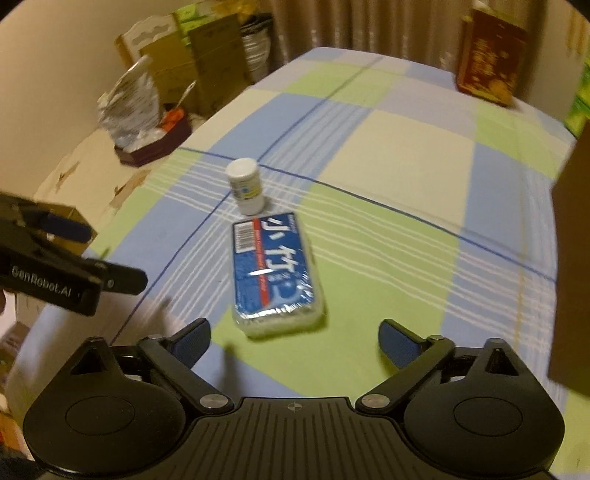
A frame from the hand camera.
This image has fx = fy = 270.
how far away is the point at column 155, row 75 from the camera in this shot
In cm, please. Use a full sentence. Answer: The point at column 155, row 75 lies at roughly 81.0 cm from the camera.
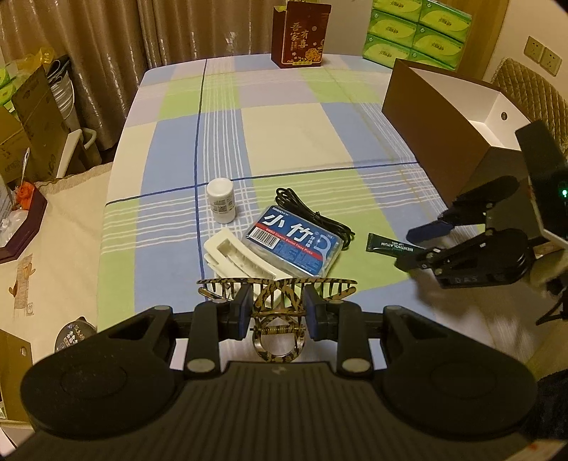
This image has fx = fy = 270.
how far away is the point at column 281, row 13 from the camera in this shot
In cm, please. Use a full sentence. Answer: The point at column 281, row 13 lies at roughly 42.4 cm from the camera.
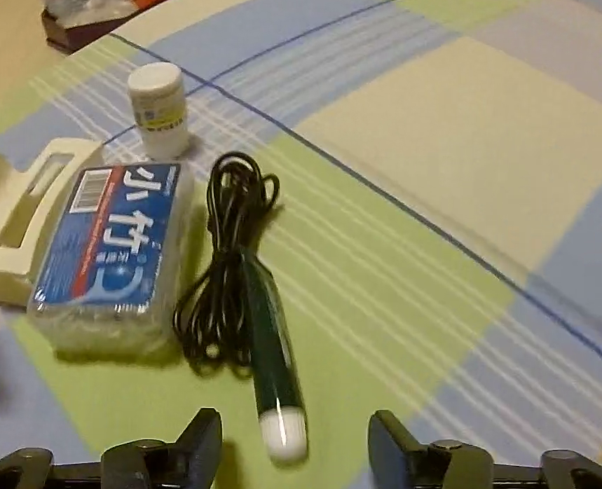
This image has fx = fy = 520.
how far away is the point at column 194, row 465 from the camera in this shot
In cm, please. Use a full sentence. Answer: The point at column 194, row 465 lies at roughly 9.8 cm from the camera.
